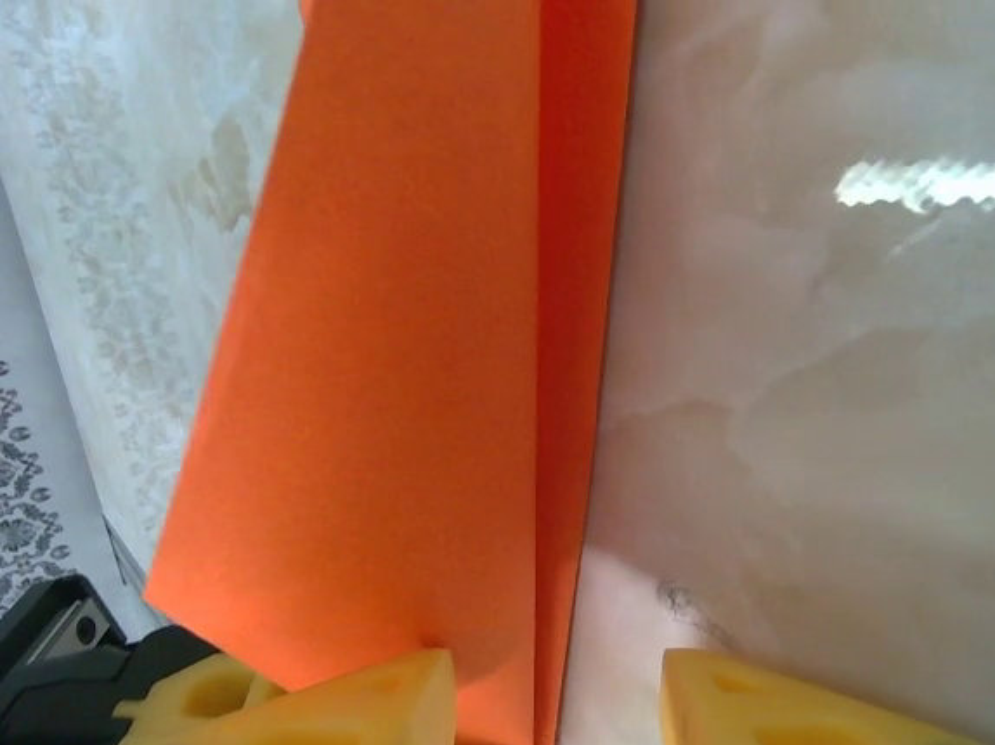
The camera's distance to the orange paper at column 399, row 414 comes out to 0.09m.
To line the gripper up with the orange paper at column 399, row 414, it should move 0.02m to the left and 0.04m up.
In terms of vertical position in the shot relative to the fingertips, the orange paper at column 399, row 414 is further up.
